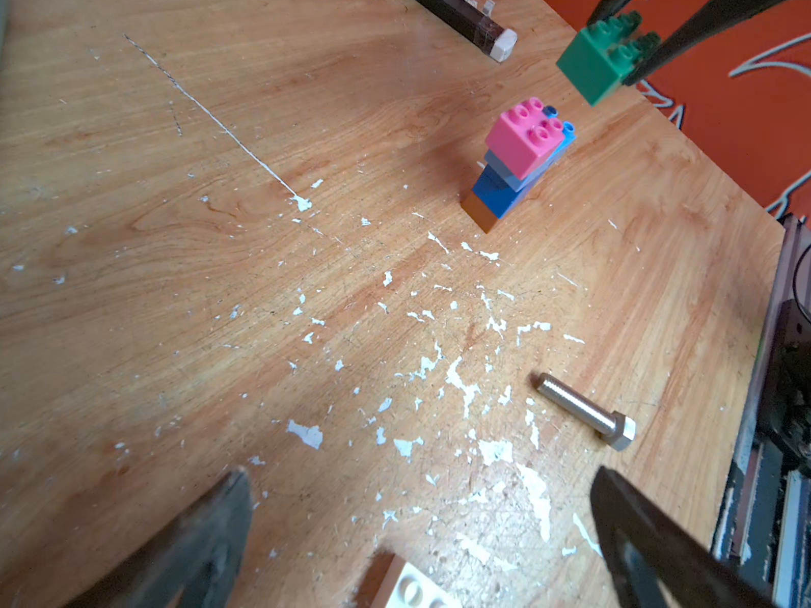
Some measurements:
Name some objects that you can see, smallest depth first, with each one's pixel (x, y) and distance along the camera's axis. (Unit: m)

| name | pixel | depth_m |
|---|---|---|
| pink toy brick | [522, 137] | 0.216 |
| metal hex bolt | [618, 430] | 0.222 |
| blue toy brick | [496, 195] | 0.261 |
| orange toy brick | [479, 211] | 0.277 |

